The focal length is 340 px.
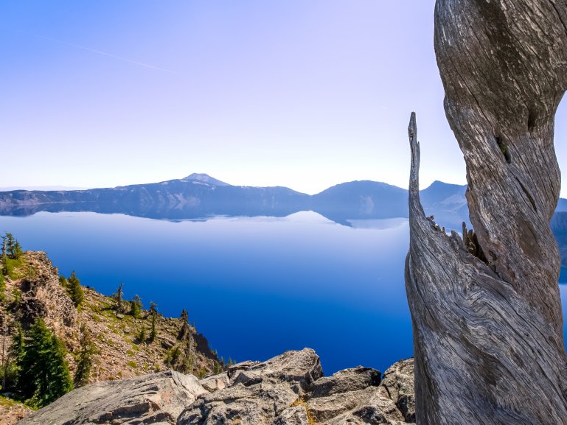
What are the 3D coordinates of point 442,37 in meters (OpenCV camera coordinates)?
(3.39, -3.70, 7.00)

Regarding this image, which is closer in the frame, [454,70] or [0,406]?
[454,70]

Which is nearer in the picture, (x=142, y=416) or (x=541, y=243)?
(x=541, y=243)

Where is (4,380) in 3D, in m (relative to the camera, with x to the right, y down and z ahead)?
(-20.32, 12.31, 25.23)

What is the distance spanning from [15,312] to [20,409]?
575 inches

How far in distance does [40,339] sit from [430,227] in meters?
30.8

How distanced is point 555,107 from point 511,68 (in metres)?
1.42

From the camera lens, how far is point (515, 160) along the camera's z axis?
22.1ft

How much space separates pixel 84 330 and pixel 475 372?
42.1 metres

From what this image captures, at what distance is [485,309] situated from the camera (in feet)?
21.0

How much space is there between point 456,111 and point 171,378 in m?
15.1

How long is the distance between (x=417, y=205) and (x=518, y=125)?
2.56 metres

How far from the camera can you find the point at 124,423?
12258 millimetres

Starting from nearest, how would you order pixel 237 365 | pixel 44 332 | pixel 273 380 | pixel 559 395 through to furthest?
pixel 559 395
pixel 273 380
pixel 237 365
pixel 44 332

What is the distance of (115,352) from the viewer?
38.7 m

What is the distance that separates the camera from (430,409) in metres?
6.90

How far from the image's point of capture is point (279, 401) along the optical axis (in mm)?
11241

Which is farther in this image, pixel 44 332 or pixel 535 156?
pixel 44 332

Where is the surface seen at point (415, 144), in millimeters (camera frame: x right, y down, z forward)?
(3140, -1601, 7840)

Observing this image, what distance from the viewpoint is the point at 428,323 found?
6.99 m

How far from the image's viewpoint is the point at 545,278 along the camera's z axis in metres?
6.69

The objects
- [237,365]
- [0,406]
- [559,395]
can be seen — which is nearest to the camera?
[559,395]

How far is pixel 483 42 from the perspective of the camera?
648 cm
